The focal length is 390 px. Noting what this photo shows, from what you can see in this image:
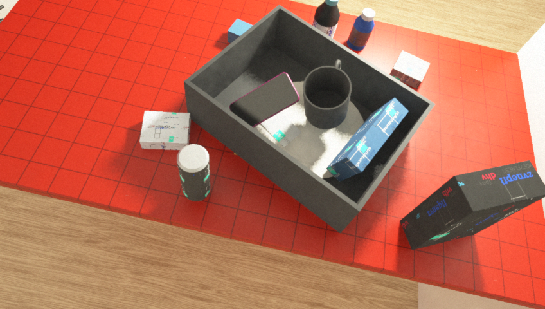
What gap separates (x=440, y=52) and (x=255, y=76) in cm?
50.6

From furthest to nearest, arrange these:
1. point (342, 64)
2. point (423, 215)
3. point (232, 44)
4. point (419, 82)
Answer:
1. point (419, 82)
2. point (342, 64)
3. point (232, 44)
4. point (423, 215)

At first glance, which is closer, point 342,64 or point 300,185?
point 300,185

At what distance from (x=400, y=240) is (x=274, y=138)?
1.068 ft

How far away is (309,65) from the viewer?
3.049 ft

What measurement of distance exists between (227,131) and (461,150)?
53.3 centimetres

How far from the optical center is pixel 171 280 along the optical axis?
1.257 m

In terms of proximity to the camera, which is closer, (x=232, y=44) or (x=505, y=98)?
(x=232, y=44)

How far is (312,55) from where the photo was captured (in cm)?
90.0

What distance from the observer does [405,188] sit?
819 mm

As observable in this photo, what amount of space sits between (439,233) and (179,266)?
88.6 cm

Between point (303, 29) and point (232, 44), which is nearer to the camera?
point (232, 44)

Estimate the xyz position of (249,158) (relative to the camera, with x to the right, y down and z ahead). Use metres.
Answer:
(-0.047, 0.008, 0.786)

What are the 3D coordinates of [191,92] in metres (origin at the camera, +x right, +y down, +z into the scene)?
(-0.156, -0.119, 0.747)

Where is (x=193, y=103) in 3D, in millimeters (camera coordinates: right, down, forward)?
(-158, -101, 778)

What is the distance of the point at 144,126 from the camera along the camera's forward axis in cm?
78.2

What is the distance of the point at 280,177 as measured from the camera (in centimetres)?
75.2

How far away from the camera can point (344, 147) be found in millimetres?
810

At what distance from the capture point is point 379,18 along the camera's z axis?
1.980 meters

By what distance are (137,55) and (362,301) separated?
1022 mm

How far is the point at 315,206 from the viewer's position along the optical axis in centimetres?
74.1

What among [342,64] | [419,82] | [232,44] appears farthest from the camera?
[419,82]

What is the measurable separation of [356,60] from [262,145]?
0.292 meters
